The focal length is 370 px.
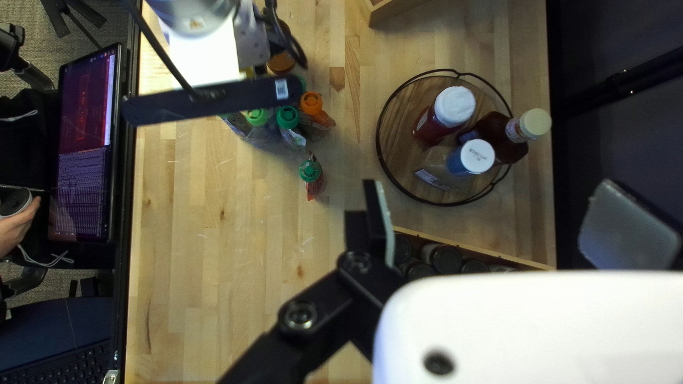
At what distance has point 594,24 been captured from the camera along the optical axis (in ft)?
2.603

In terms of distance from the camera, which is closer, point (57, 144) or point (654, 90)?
point (654, 90)

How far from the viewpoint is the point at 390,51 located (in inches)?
27.63

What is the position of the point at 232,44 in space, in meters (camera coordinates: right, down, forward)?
(-0.102, -0.142, 0.375)

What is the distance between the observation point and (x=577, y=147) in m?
0.852

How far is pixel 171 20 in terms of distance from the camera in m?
0.344

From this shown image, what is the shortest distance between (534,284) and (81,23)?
1967 mm

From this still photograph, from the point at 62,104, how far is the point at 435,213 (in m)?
0.779

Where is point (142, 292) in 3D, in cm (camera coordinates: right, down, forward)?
(-34.1, 18.9, 66.4)

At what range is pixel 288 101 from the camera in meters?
0.367

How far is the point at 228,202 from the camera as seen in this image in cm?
67.7

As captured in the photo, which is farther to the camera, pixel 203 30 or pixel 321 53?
pixel 321 53

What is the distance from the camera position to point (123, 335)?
2.159ft

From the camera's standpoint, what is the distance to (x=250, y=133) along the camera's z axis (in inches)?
23.31

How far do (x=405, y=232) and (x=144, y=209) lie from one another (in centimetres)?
46.5

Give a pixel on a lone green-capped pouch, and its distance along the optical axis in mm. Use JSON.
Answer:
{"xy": [310, 173], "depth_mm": 544}

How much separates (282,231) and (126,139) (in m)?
0.330
